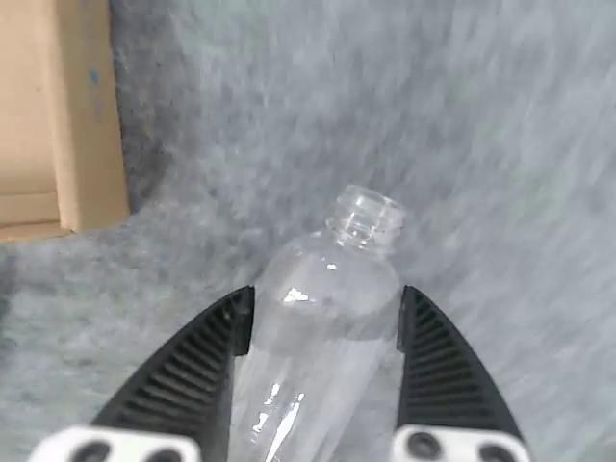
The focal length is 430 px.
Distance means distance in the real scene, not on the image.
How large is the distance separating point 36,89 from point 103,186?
5.9 cm

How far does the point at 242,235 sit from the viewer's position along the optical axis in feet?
0.579

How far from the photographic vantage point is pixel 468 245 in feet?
0.628

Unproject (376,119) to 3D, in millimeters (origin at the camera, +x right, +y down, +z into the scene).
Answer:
(25, -46, 179)

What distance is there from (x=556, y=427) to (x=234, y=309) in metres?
0.180

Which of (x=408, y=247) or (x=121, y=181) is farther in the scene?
(x=408, y=247)

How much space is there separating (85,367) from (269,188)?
10.2cm

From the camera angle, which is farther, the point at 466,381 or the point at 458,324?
the point at 458,324

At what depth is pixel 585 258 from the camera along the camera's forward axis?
20.0 cm

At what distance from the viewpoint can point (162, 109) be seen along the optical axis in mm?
168

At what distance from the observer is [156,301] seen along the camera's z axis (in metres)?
0.174

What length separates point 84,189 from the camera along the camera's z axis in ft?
0.413

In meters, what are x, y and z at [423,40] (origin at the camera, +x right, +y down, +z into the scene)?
(0.044, -0.078, 0.178)

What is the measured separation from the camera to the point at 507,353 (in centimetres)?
20.0

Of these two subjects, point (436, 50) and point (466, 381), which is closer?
point (466, 381)

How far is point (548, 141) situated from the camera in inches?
7.48

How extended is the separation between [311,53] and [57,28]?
0.292 ft
